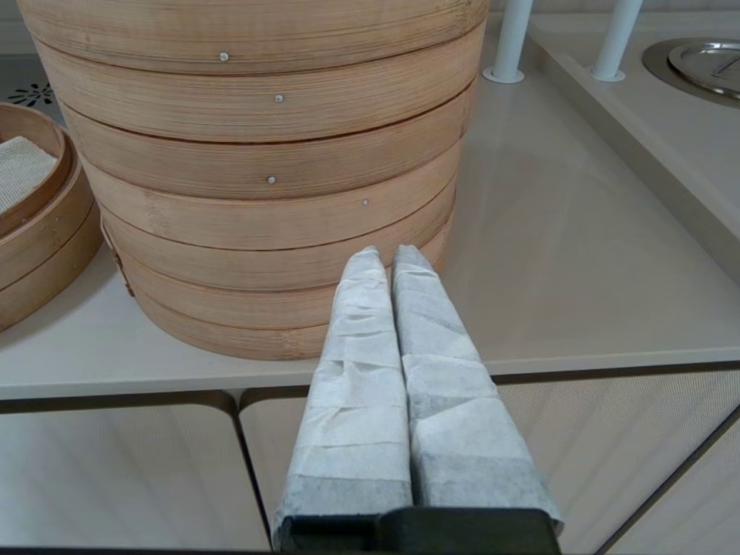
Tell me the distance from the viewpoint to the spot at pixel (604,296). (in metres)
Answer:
~0.398 m
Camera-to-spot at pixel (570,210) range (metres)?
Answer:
~0.473 m
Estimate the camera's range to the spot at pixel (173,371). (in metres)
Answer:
~0.331 m
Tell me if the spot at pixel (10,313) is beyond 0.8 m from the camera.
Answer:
no
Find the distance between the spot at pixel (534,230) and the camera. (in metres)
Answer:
~0.451 m
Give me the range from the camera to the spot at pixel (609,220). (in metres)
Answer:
~0.462 m
